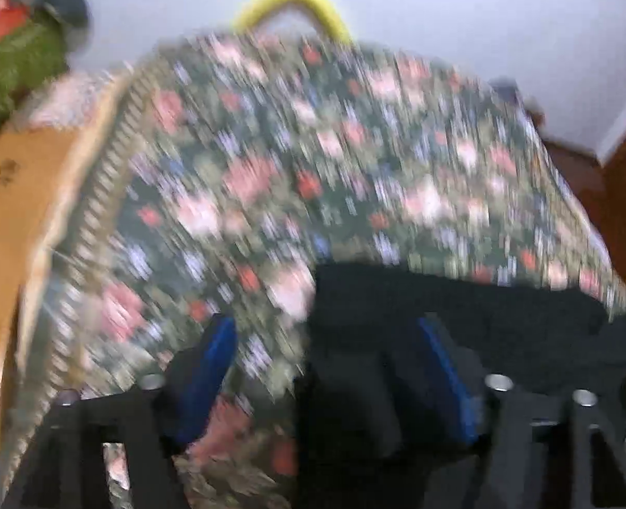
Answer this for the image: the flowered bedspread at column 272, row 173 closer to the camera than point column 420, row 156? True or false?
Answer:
true
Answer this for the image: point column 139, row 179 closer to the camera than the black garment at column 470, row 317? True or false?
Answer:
false
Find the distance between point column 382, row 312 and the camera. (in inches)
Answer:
roughly 7.0 inches
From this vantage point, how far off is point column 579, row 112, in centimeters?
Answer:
roughly 125.2 centimeters
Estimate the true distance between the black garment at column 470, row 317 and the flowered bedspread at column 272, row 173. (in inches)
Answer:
roughly 10.6 inches
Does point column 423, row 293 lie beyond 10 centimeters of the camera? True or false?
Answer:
true
